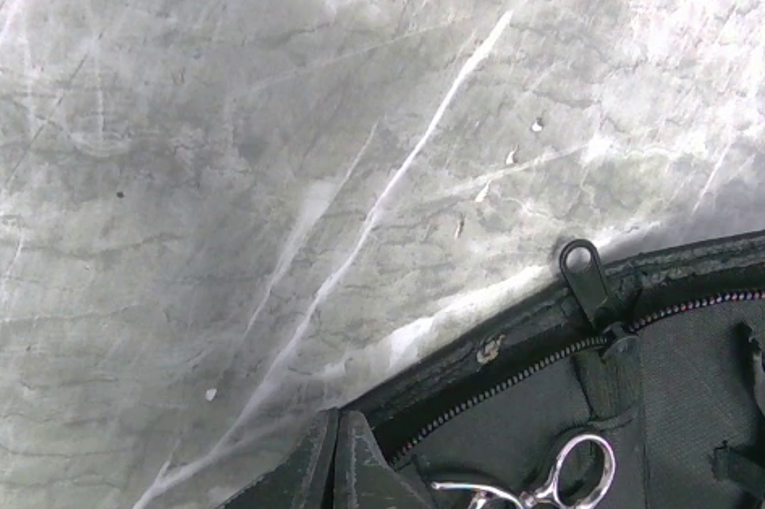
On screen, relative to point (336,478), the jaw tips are higher.
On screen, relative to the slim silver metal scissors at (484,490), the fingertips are higher.
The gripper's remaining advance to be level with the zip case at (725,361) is 3.6 cm.
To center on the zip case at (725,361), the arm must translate right.
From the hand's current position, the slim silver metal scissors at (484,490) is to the right.
